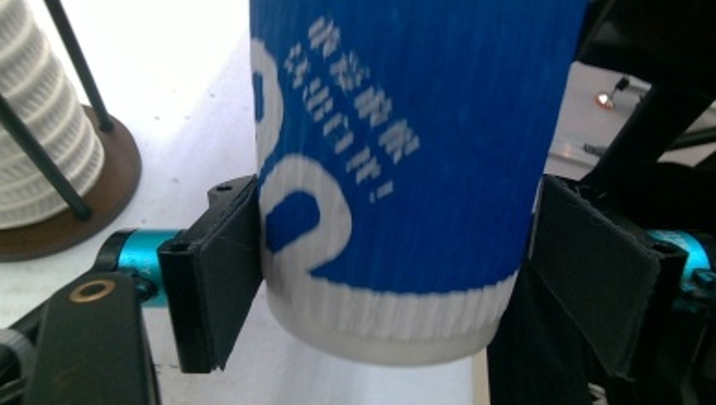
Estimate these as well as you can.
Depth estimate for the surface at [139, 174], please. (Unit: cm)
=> about 24.9 cm
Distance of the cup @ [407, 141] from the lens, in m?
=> about 0.066 m
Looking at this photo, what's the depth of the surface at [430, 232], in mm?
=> about 72 mm
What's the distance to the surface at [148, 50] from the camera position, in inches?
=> about 12.4 in
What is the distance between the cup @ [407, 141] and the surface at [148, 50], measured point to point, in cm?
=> about 32.1 cm
